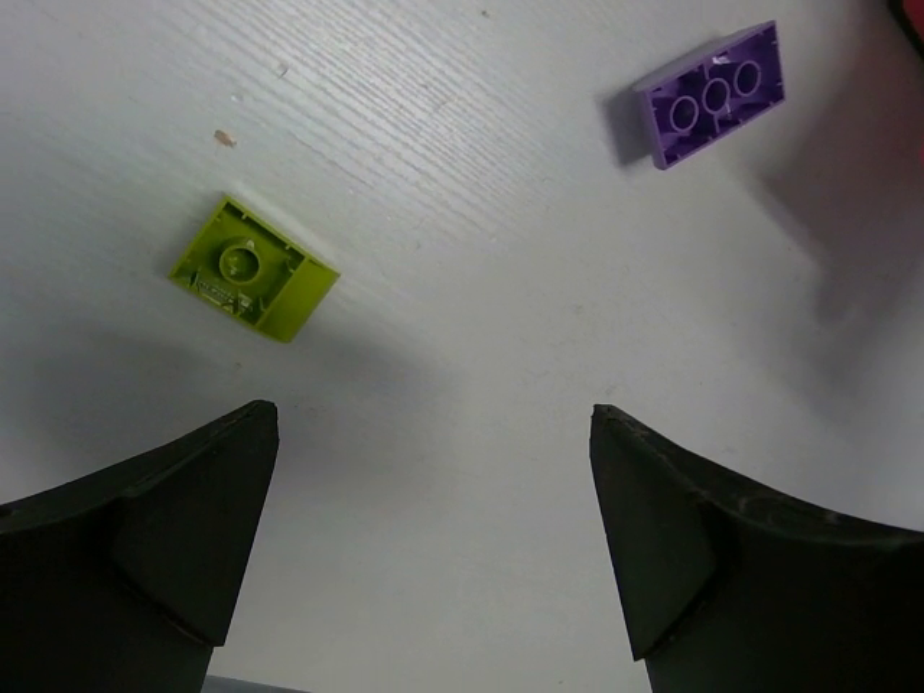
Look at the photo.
the square lime brick how wide
Reply in plain English. The physical width of the square lime brick comes out to 32 mm.
Of the square lime brick and the purple lego, which one is farther from the camera? Reply in plain English. In terms of distance to the camera, between the purple lego and the square lime brick the larger belongs to the purple lego.
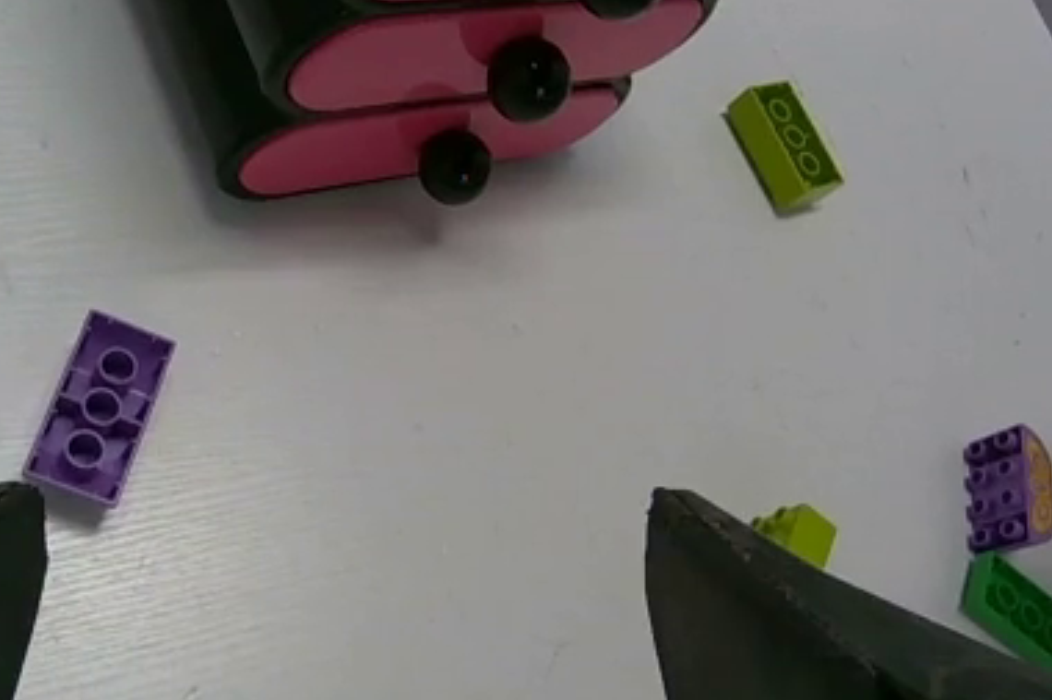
the green studded brick seen at x=771, y=123 how wide
Reply in plain English. The physical width of the green studded brick seen at x=771, y=123 comes out to 39 mm.
Of the green studded brick seen at x=771, y=123 and the purple lego seen at x=95, y=427, which one is farther from the camera? Reply in plain English. In terms of distance to the camera, between the purple lego seen at x=95, y=427 and the green studded brick seen at x=771, y=123 the larger belongs to the green studded brick.
